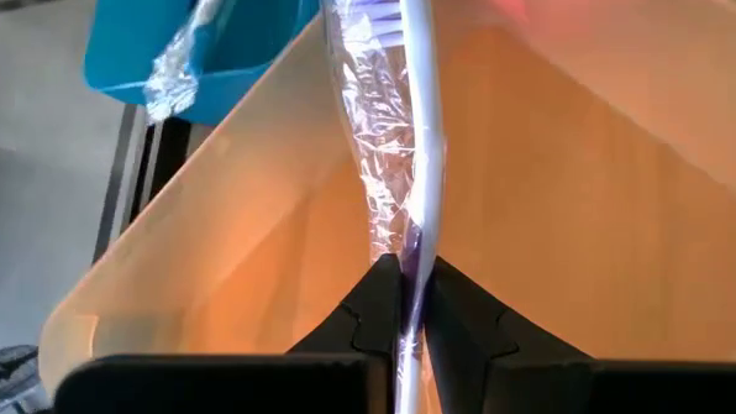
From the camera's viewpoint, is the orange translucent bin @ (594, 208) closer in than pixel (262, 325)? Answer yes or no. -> yes
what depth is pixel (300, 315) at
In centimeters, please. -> Around 19.5 centimeters.
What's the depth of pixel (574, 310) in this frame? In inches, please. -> About 6.0 inches.
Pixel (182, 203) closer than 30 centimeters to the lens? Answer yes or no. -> yes
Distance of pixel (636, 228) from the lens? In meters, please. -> Close to 0.150 meters.
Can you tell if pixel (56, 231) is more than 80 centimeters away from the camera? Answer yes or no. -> yes
